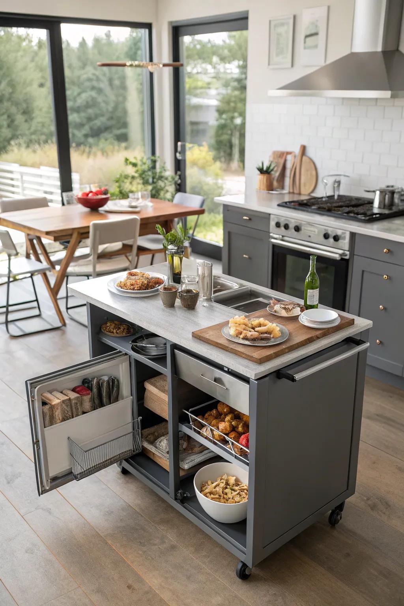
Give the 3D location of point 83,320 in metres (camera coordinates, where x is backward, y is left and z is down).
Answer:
(-5.21, 1.05, 0.15)

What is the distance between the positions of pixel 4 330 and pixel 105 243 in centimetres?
116

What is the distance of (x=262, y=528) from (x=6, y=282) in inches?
180

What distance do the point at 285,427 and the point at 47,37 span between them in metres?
5.36

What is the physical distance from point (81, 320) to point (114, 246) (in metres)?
0.75

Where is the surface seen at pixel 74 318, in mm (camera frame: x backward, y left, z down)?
(-5266, 1132, 135)

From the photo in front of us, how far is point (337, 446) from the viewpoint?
259 centimetres

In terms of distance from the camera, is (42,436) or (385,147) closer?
(42,436)

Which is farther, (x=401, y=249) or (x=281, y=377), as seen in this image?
(x=401, y=249)

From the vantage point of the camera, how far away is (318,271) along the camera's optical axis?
14.6 ft

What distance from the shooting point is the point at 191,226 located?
709 cm

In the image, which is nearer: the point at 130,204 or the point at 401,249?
the point at 401,249

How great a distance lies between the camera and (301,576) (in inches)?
96.2

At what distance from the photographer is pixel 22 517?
2812 mm

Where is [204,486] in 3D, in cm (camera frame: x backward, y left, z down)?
(-265, -1, 82)

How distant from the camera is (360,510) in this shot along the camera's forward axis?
2.85 m

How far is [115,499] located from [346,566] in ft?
3.75

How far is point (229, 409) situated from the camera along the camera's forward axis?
2.66m

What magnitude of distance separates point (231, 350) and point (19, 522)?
54.9 inches

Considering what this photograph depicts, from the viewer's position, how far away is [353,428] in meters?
2.64

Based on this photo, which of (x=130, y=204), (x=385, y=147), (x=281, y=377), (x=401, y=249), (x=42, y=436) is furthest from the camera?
(x=130, y=204)

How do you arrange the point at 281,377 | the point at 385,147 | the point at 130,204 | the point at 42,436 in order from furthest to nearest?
the point at 130,204
the point at 385,147
the point at 42,436
the point at 281,377

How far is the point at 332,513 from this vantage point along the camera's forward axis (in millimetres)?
2734
